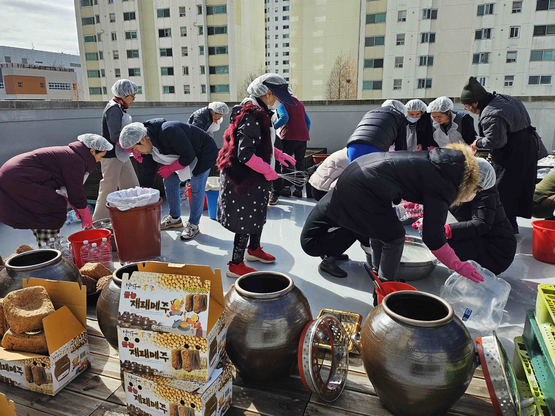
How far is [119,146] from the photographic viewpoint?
4064 mm

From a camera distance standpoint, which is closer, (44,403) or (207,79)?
(44,403)

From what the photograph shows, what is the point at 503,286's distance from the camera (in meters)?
2.47

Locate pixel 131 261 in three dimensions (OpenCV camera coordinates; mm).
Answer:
(-1282, 466, 3327)

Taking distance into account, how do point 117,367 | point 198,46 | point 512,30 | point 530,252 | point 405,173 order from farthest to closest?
point 198,46
point 512,30
point 530,252
point 405,173
point 117,367

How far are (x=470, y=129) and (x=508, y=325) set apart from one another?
8.72 feet

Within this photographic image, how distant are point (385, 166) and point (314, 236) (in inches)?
39.0

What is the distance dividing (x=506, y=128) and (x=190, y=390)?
372cm

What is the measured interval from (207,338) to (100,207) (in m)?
3.22

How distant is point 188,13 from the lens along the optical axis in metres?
27.1

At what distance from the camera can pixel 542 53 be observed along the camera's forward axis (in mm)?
23357

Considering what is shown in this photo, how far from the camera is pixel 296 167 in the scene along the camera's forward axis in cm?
560

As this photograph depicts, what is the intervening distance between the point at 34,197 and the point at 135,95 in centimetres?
177

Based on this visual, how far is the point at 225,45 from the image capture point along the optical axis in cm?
2777

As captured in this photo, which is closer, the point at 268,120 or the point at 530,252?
the point at 268,120

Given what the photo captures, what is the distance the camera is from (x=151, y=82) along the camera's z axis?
30084 mm

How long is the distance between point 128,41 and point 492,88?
85.6 feet

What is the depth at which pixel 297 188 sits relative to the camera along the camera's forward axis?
5.77 meters

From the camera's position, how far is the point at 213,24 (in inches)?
1084

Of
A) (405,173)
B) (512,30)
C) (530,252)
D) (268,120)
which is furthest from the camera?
(512,30)

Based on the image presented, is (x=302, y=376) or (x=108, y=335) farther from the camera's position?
(x=108, y=335)

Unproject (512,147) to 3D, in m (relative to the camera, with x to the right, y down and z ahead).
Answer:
(2.30, -0.59, 3.77)

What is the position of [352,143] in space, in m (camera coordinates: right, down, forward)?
(0.61, -0.53, 3.13)
